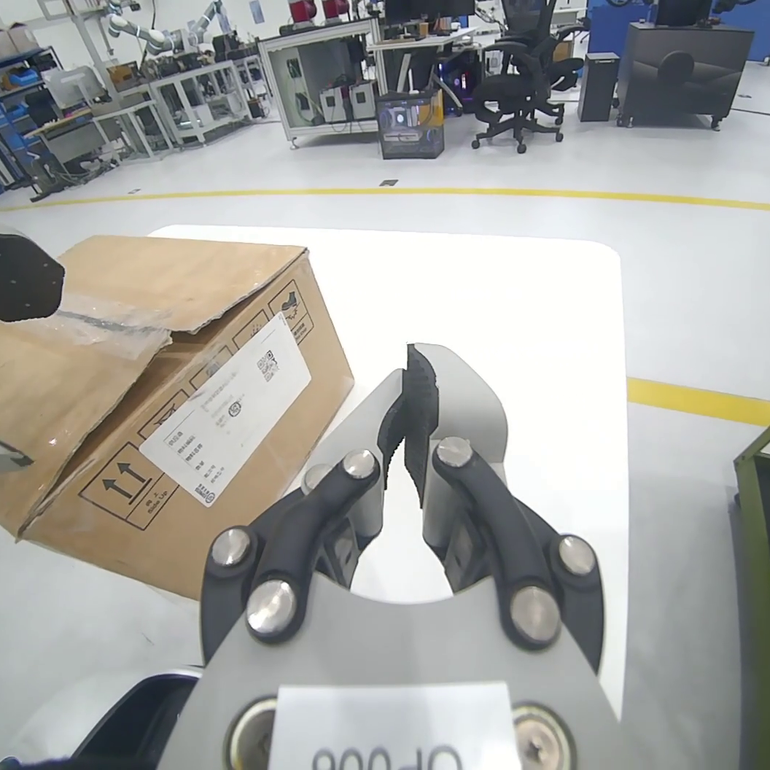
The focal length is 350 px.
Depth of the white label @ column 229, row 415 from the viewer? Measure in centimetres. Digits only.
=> 24.2
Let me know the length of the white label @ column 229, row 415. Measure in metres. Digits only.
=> 0.127
